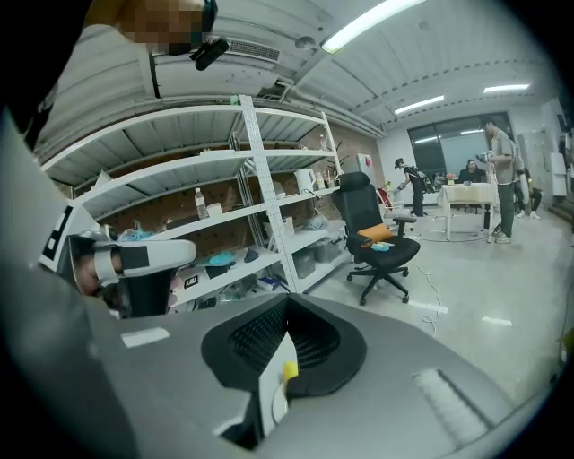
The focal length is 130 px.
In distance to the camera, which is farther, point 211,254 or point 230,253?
point 211,254

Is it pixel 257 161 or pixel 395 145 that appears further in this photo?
pixel 395 145

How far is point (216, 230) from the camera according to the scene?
1.375m

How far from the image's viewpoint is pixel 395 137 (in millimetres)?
2943

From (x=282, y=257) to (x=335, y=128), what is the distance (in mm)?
2910

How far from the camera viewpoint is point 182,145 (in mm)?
1054

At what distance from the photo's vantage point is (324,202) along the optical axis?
7.268ft

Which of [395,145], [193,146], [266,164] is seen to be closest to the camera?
[266,164]

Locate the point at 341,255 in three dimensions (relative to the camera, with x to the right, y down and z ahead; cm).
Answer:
(64.9, 33.8, 159.0)

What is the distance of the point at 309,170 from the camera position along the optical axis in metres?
1.356

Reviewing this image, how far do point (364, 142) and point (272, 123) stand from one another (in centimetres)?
319.6

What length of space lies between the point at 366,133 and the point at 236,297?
457.1 cm

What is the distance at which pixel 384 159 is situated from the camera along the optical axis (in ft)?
11.358

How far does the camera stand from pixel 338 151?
8.012 ft

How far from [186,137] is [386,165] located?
486.1cm

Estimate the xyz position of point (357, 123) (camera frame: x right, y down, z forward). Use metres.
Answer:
(1.565, -2.371, 2.440)

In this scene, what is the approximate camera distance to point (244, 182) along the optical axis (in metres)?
1.451

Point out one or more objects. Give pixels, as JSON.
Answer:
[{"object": "corn cob", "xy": [290, 368]}]
